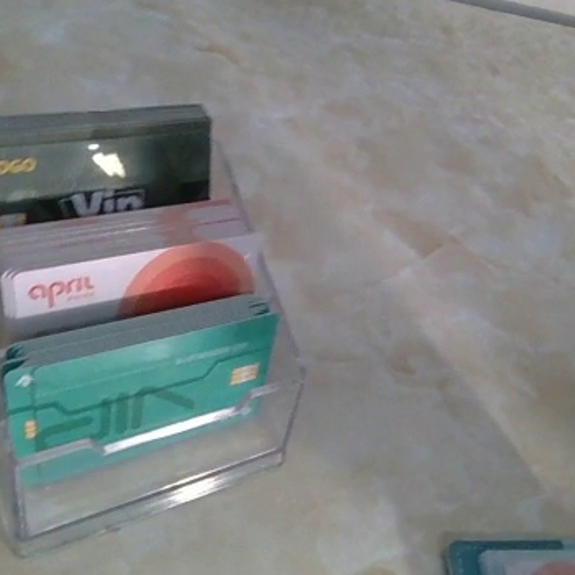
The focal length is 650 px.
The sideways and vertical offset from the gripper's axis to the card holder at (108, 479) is 5.6 cm left and 9.5 cm down.
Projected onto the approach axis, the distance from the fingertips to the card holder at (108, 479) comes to 10.8 cm.
